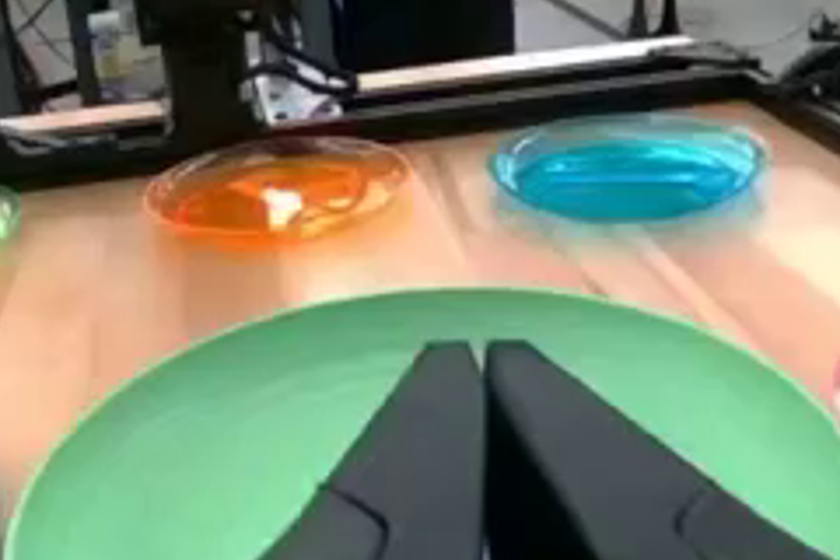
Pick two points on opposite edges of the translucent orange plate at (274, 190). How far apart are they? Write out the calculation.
Actual size ≈ 15.2 cm
Edge pixels: (148, 190), (397, 190)
Size in pixels = 397 - 148 = 249 px
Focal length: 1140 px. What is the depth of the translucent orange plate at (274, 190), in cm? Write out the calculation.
Depth = focal length × actual size / size in pixels = 1140 × 15.2 / 249 = 69.6 cm
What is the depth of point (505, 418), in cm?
8.6
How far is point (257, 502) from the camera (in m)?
0.40
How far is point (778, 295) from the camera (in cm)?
50.3
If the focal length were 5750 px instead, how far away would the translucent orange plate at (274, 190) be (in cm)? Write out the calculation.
Depth = focal length × actual size / size in pixels = 5750 × 15.2 / 249 = 351.0 cm
